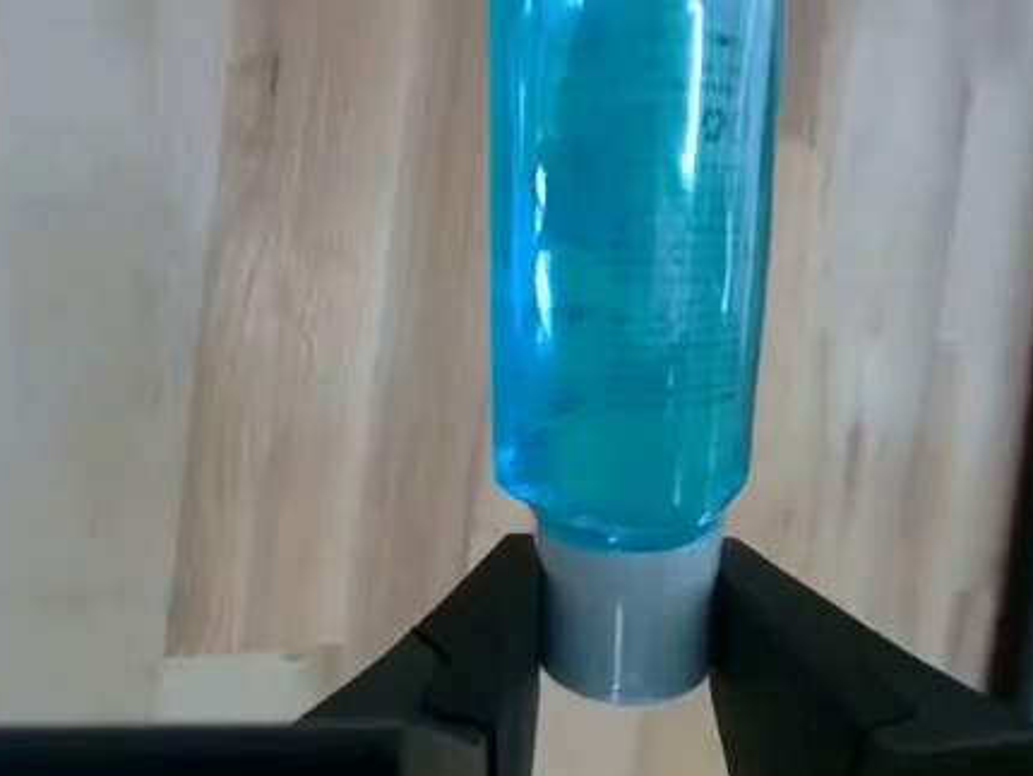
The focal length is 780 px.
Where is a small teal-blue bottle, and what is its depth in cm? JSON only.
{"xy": [635, 80], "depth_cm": 7.2}
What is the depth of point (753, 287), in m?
0.08
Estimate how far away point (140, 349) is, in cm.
17.2
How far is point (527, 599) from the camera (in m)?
0.08
